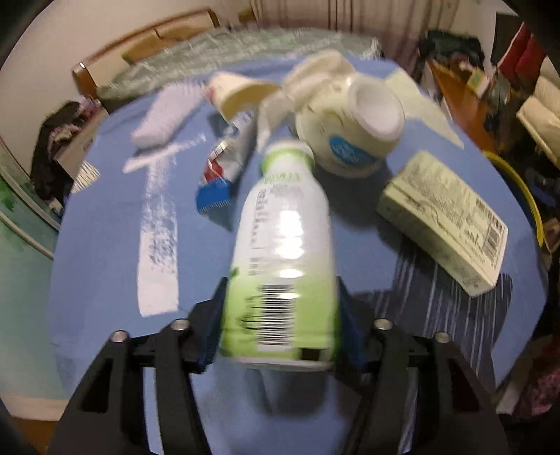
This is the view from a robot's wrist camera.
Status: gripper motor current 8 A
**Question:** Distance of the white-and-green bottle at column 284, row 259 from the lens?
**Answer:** The picture puts the white-and-green bottle at column 284, row 259 at a depth of 0.090 meters.

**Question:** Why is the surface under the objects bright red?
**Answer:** It isn't red; it's blue.

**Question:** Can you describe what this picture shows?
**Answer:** A black gripper is at a pale green and white bottle above a blue surface, with a box and other white containers lying nearby and a bed in the background.

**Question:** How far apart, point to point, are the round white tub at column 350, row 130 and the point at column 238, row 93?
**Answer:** The round white tub at column 350, row 130 and the point at column 238, row 93 are 0.126 meters apart.

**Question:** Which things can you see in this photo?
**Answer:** A bottle, a carton, rounded white containers, a blue-covered surface and black gripper fingers

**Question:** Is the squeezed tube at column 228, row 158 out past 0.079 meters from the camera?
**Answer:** Yes.

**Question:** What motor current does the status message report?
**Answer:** 8 A

